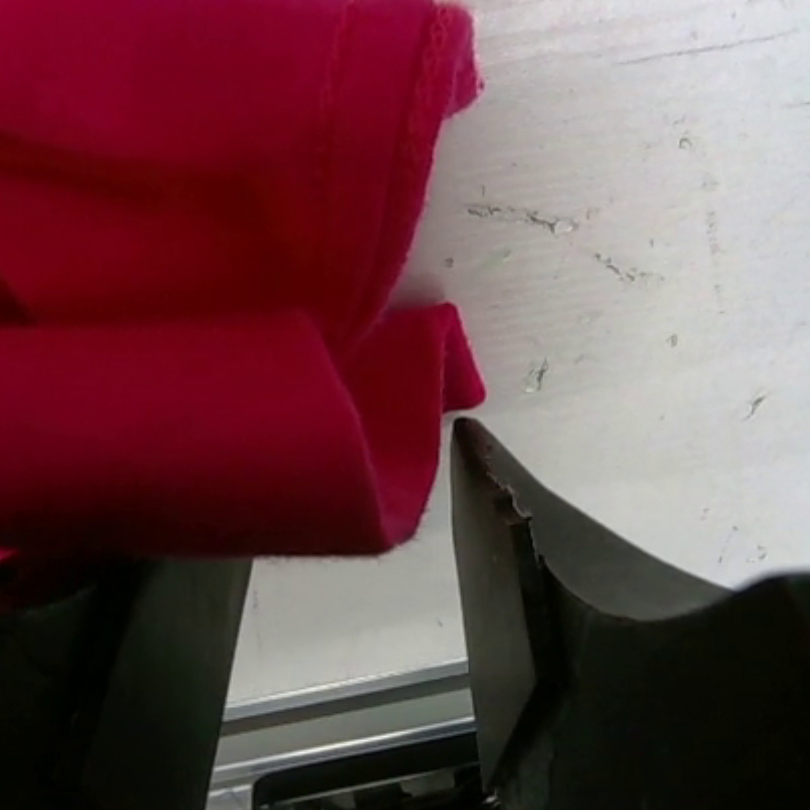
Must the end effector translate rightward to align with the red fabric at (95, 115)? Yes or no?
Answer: No.
